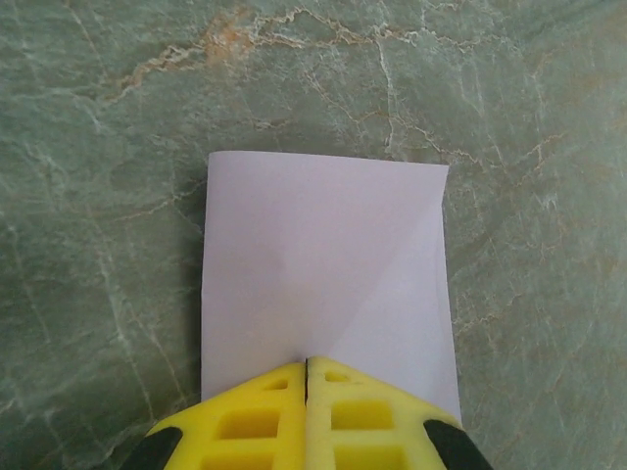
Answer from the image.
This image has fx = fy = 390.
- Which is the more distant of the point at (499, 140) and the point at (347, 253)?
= point at (499, 140)
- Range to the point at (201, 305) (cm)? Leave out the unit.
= 8.4
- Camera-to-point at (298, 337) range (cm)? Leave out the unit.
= 10.1
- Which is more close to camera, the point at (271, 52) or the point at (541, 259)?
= point at (271, 52)
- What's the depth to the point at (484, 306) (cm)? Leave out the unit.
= 16.2
